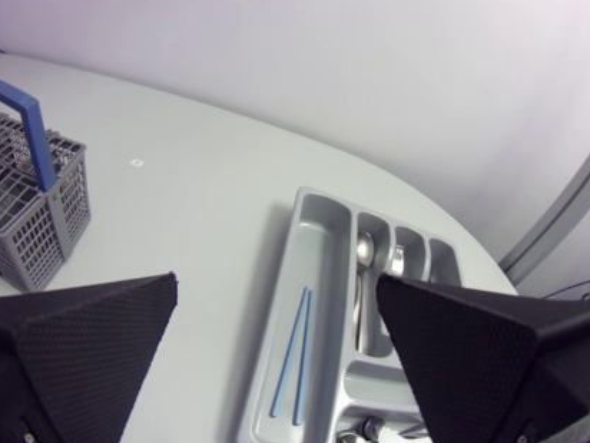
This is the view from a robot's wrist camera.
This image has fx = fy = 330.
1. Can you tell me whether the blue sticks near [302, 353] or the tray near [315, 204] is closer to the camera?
blue sticks
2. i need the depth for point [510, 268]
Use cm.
61.0
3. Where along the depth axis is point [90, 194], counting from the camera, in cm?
39.9
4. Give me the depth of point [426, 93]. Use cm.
61.7
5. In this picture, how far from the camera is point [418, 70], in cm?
58.6
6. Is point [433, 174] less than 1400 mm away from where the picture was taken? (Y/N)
Y
